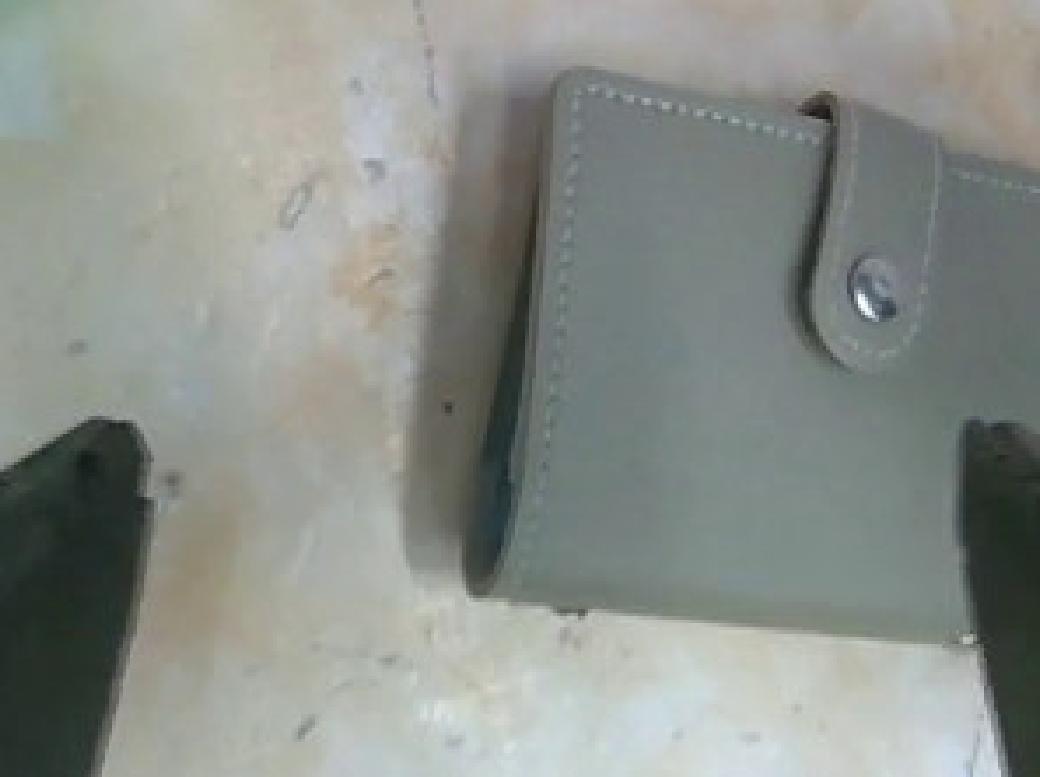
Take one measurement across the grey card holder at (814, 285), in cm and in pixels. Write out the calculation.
Physical span: about 8.0 cm
Edges: (770, 624), (824, 99)
Span in pixels = sqrt((824 - 770)^2 + (624 - 99)^2) = 528 px
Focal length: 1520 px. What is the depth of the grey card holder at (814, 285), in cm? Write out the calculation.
Depth = focal length * physical span / span in pixels = 1520 * 8.0 / 528 = 23.0 cm
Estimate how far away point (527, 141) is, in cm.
22.7
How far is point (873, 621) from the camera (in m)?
0.232
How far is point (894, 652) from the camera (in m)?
0.255
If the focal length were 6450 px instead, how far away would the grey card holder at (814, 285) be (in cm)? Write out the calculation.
Depth = focal length * physical span / span in pixels = 6450 * 8.0 / 528 = 97.7 cm
